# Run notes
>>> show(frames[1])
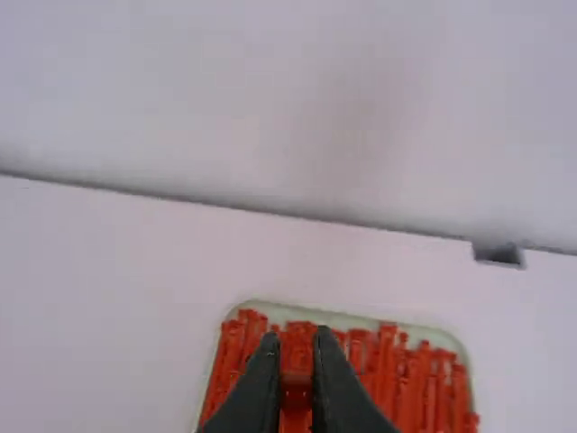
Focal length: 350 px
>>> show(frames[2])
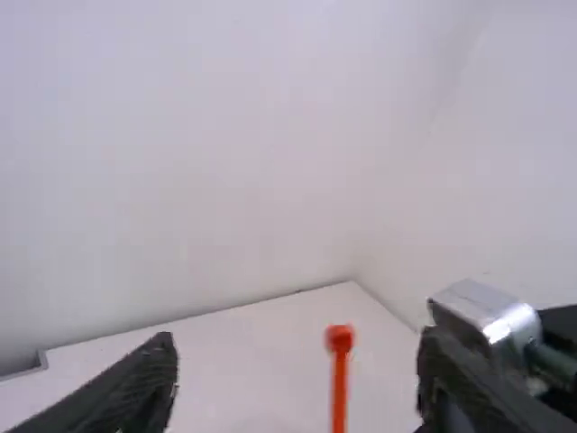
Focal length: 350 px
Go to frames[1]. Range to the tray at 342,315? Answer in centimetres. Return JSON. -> {"estimate_cm": 39.3}
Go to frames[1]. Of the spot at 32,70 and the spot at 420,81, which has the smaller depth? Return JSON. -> {"estimate": "spot at 420,81"}
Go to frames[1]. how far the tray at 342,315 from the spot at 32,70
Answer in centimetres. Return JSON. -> {"estimate_cm": 41.8}
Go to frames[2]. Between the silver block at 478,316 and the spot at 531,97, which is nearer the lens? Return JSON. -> {"estimate": "silver block at 478,316"}
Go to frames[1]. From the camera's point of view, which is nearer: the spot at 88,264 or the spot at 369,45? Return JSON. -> {"estimate": "spot at 369,45"}
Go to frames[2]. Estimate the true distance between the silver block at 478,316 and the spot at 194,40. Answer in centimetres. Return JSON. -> {"estimate_cm": 42.4}
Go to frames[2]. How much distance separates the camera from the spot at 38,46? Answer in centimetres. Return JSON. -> {"estimate_cm": 33.0}
